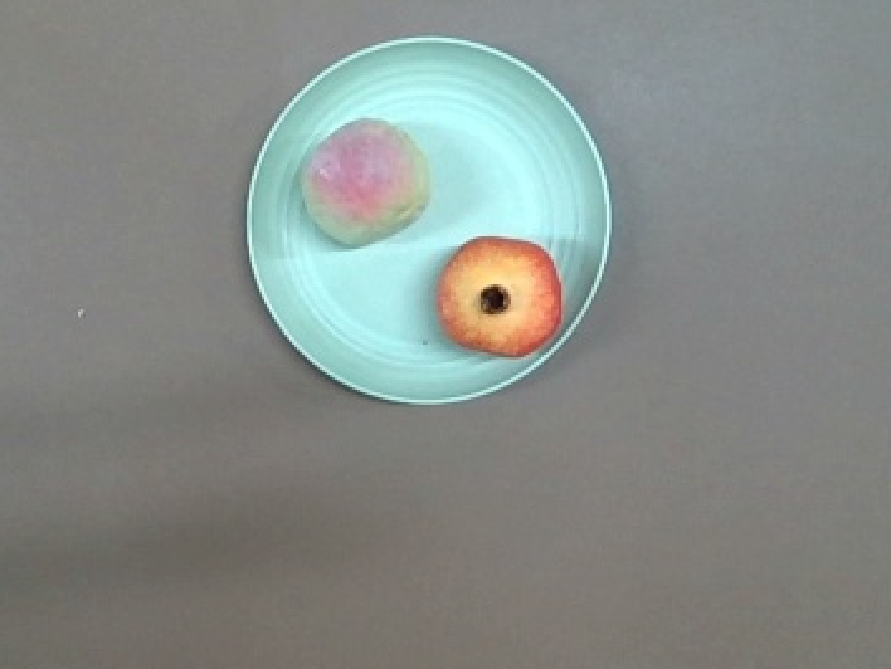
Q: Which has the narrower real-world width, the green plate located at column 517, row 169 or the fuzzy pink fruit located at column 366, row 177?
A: fuzzy pink fruit
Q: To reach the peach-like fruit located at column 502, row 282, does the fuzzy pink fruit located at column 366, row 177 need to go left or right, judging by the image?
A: right
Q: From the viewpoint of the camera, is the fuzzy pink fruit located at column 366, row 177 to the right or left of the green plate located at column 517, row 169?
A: left
